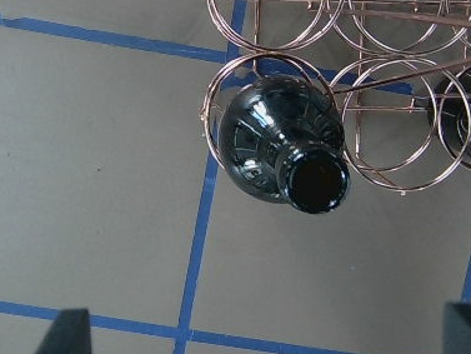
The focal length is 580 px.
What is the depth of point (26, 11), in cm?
46.3
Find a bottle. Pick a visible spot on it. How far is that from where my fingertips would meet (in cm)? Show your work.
Where the fingertips would meet: pixel (263, 317), depth ≈ 16.0 cm
Bottle: pixel (296, 119), depth ≈ 30.4 cm
Forward = object depth − fingertip depth = 30.4 − 16.0 = 14.4 cm
Right of the fingertips ≈ 2.7 cm
Down from the fingertips ≈ -5.0 cm
Total distance = √(forward² + right² + down²) = √(14.4² + 2.7² + (-5.0)²) = 15.5 cm
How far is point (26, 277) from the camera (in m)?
0.48
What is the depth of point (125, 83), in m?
0.47
